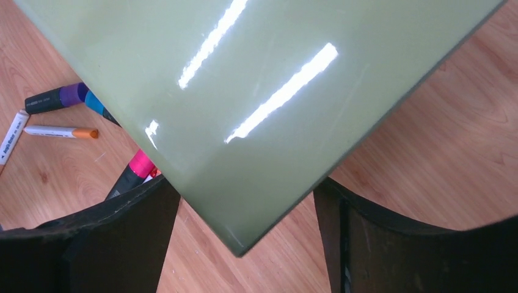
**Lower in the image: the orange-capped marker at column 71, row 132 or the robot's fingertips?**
The robot's fingertips

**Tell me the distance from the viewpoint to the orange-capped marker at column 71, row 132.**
About 33.5 centimeters

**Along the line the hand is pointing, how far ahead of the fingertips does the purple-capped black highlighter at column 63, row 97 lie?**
About 17.5 centimeters

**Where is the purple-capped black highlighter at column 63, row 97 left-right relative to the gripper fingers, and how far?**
24.0 centimeters to the left

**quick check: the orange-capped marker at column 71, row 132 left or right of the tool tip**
Left

